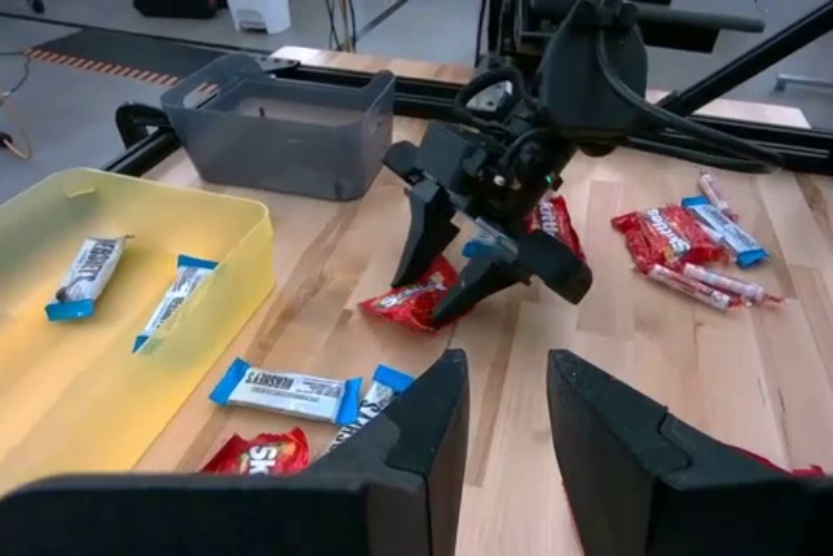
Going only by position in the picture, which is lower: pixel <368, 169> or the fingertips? the fingertips
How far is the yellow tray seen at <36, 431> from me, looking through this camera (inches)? 11.8 inches
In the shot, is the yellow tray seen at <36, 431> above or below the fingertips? below
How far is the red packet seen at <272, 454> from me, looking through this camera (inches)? 11.3 inches
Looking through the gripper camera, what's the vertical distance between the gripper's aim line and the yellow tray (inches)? down 5.2 inches
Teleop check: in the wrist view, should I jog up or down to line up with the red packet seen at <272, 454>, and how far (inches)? down 5.3 inches
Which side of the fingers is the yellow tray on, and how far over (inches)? left 10.6 inches
